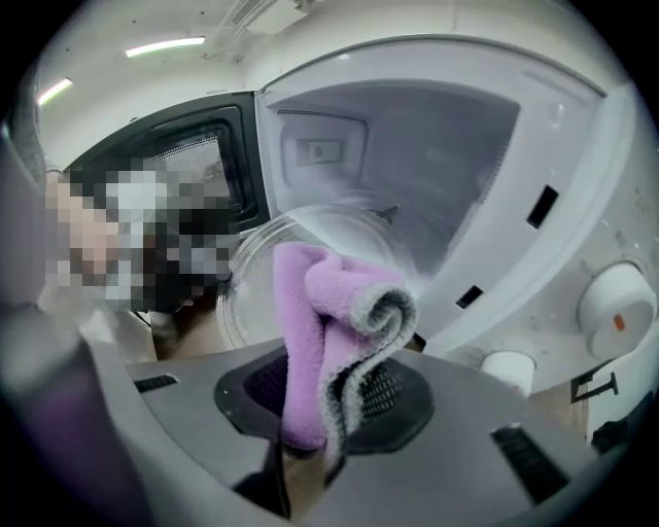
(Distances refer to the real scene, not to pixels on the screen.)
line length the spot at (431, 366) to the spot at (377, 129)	44.2 centimetres.
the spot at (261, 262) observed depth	22.1 centimetres.
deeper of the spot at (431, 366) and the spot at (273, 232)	The spot at (273, 232).
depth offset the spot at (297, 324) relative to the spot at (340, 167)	-27.9 centimetres.
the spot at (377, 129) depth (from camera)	29.7 centimetres.
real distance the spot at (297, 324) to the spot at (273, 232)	19.7 centimetres.
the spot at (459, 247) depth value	9.0 centimetres.
